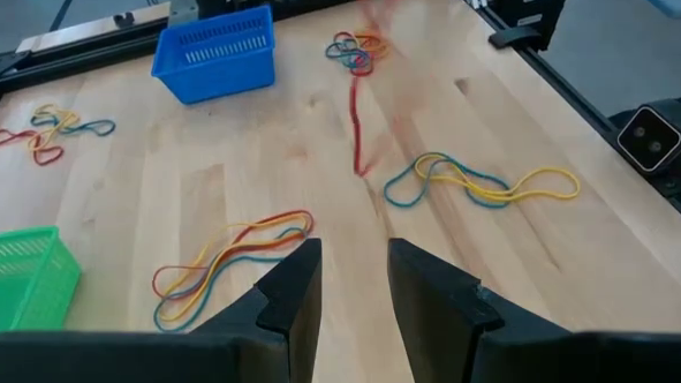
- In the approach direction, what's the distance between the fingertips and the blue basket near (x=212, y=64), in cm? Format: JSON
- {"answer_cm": 37.1}
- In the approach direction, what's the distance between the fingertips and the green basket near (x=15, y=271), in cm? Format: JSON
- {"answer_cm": 20.9}
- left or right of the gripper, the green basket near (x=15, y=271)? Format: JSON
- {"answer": "left"}
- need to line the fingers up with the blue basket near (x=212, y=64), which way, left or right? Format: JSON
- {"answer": "left"}
